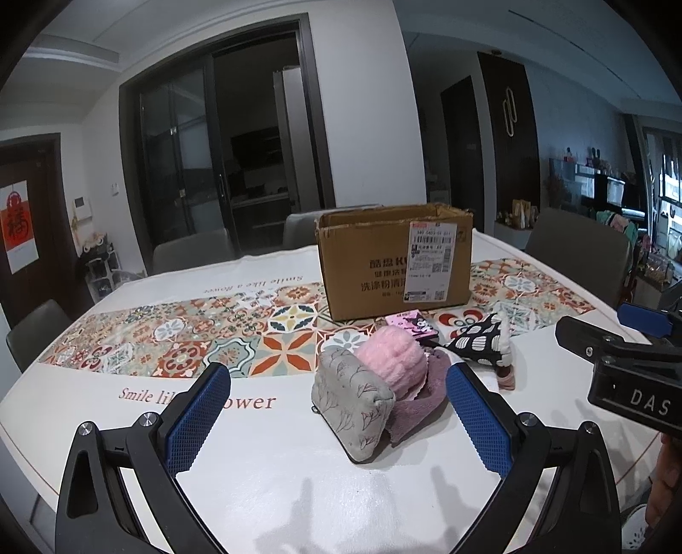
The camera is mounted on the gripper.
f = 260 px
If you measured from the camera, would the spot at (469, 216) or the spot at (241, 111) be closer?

the spot at (469, 216)

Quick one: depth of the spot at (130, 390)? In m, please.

0.29 m

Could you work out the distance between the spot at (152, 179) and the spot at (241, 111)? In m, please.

2.15 m

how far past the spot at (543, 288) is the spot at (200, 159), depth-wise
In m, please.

1.08 m

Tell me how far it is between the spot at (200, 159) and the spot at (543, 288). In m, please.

1.96 m

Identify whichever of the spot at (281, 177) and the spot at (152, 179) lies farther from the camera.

the spot at (281, 177)

